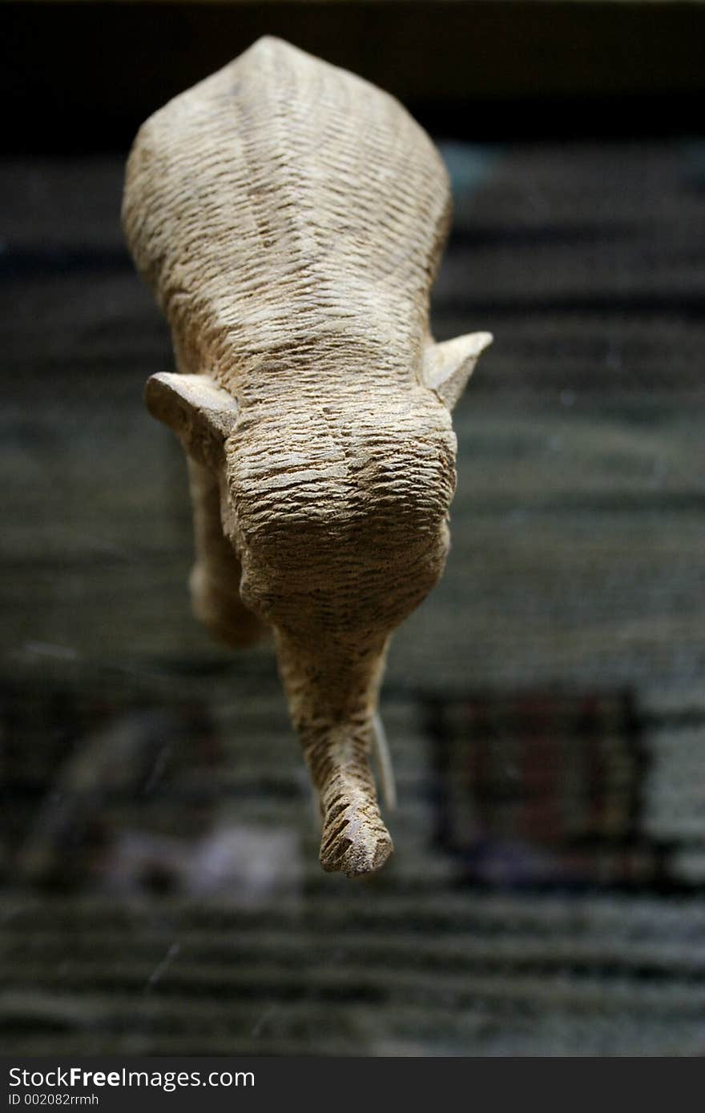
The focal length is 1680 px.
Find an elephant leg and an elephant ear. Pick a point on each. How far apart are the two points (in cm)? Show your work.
Elephant leg: at (217, 568), depth ≈ 29.6 cm
Elephant ear: at (194, 413), depth ≈ 24.1 cm
Gap across the image ≈ 2.3 cm
Depth gap = 29.6 - 24.1 = 5.5 cm
Distance = √(gap across the image² + depth gap²) = √(2.3² + 5.5²) = 6.0 cm
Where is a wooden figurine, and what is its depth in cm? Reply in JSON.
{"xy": [303, 385], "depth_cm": 23.3}
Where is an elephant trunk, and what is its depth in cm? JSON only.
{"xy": [339, 747], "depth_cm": 25.0}
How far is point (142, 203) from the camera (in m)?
0.264
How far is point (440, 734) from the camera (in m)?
0.368
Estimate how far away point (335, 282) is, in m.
0.240
